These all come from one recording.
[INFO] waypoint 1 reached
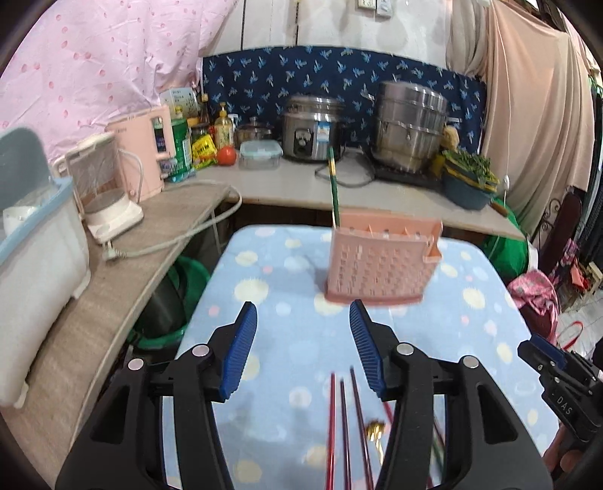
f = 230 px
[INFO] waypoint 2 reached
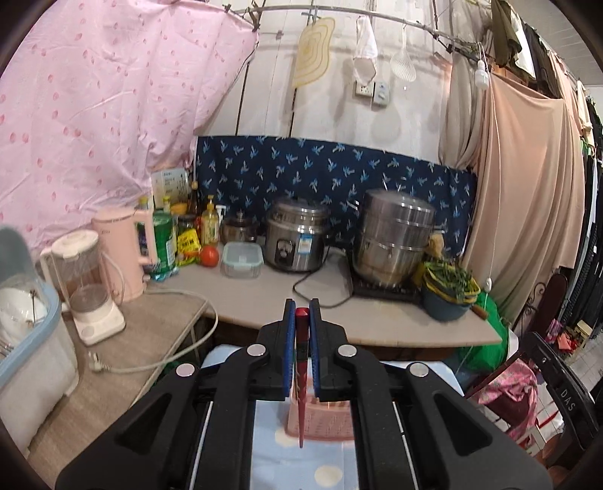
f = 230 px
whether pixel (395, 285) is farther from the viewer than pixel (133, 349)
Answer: yes
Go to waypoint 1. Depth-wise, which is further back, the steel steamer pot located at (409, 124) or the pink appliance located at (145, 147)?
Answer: the steel steamer pot
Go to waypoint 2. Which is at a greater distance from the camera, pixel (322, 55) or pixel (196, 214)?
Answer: pixel (196, 214)
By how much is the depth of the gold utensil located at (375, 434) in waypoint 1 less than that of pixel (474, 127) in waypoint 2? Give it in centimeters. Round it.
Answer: 61 cm
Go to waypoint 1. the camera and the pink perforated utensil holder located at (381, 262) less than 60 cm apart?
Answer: yes
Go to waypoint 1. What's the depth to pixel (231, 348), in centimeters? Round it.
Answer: 8 cm
